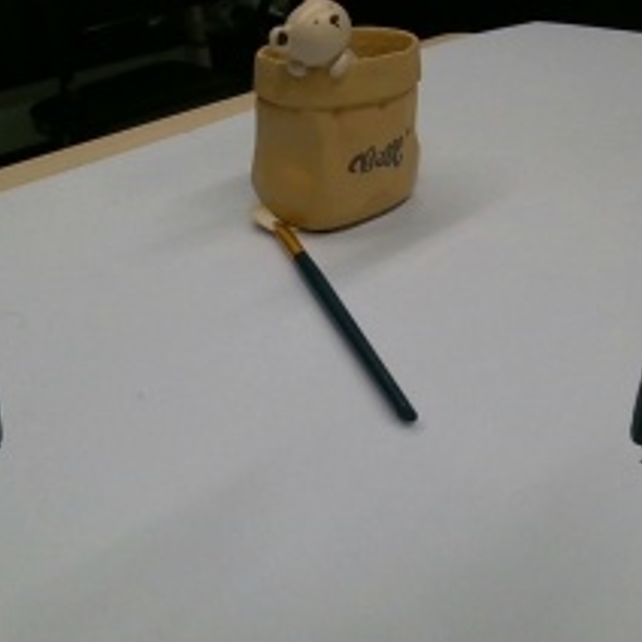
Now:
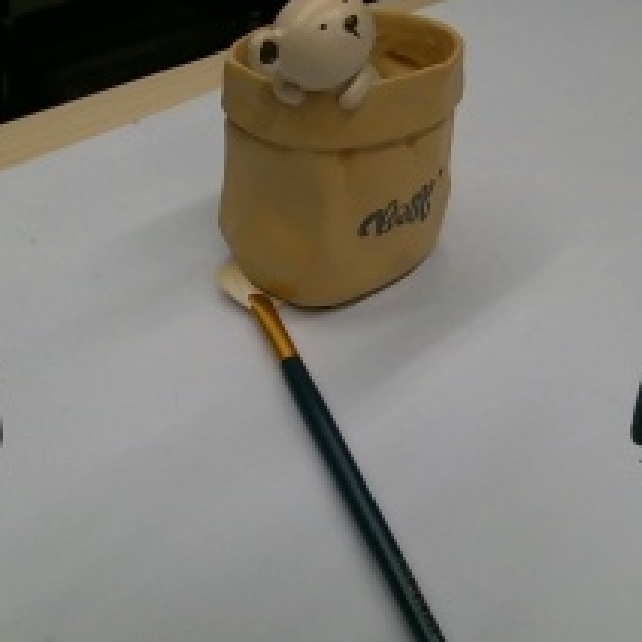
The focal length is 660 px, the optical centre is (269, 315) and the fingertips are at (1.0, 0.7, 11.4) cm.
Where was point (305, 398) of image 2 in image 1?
[313, 277]
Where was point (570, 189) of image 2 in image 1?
[518, 161]
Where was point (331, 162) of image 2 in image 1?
[327, 116]
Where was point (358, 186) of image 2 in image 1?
[346, 134]
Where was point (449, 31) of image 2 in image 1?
[408, 35]
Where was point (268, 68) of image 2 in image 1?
[281, 50]
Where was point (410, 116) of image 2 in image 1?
[381, 86]
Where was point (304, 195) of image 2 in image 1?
[309, 142]
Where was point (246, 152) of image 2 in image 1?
[270, 117]
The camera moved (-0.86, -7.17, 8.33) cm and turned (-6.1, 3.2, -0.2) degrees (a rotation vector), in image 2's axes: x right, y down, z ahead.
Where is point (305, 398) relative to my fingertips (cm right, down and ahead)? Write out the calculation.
Same point in image 1: (313, 277)
Lens distortion: small
With the camera's turn undone = (313, 277) rotated by (6.1, -3.2, 0.2) degrees = (277, 206)
Shift in y = 206 − 398 = -192 px
Pixels from centre = 206 − 315 = -109 px
Depth = (focal length × move down − pixels from centre × move ahead) / shift = (660 × (-7.17) − (-109) × 8.33) / (-192) = (-4732.2 − (-907.97)) / (-192) = -3824.23 / (-192) = 19.9 cm
Right of the camera = (x − centre x) × depth / focal length = (305 − 269) × 19.9 / 660 = 1.1 cm
Down from the camera = (y − centre y) × depth / focal length = (398 − 315) × 19.9 / 660 = 2.5 cm
Offset = (right, down, depth) − fingertips = (1.1, 2.5, 19.9) − (1.0, 0.7, 11.4) = (0.1, 1.8, 8.5) cm
If I closed now, would that point be between the fingertips? no
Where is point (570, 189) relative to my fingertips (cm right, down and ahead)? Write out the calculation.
Same point in image 1: (518, 161)
Lens distortion: small
With the camera's turn undone = (518, 161) rotated by (6.1, -3.2, 0.2) degrees = (484, 89)
Shift in y = 89 − 189 = -100 px
Pixels from centre = 89 − 315 = -226 px
Depth = (focal length × move down − pixels from centre × move ahead) / shift = (660 × (-7.17) − (-226) × 8.33) / (-100) = (-4732.2 − (-1882.58)) / (-100) = -2849.62 / (-100) = 28.5 cm
Right of the camera = (x − centre x) × depth / focal length = (570 − 269) × 28.5 / 660 = 13.0 cm
Down from the camera = (y − centre y) × depth / focal length = (189 − 315) × 28.5 / 660 = -5.4 cm
Offset = (right, down, depth) − fingertips = (13.0, -5.4, 28.5) − (1.0, 0.7, 11.4) = (12.0, -6.1, 17.1) cm
If I closed now, would that point be between the fingertips? no
